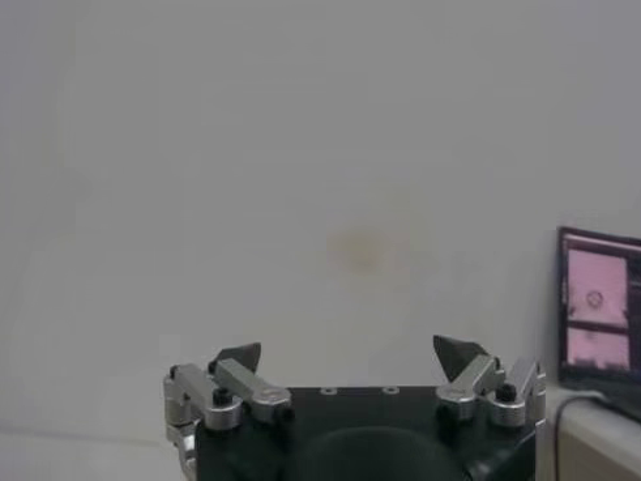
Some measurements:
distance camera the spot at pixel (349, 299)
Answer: About 0.674 m
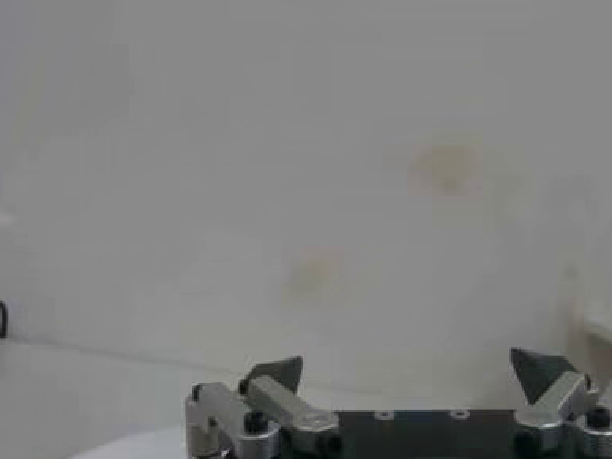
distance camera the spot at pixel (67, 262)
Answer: About 0.709 m
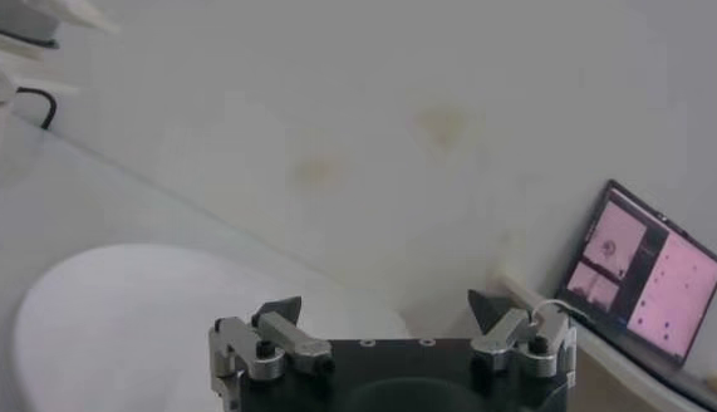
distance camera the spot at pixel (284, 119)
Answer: About 0.658 m
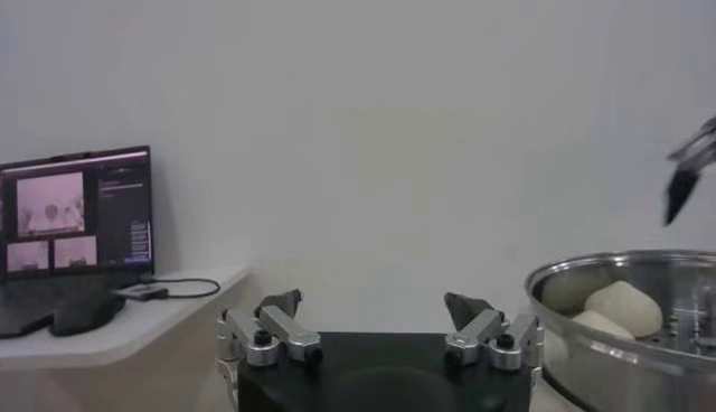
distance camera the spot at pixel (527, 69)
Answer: About 0.634 m
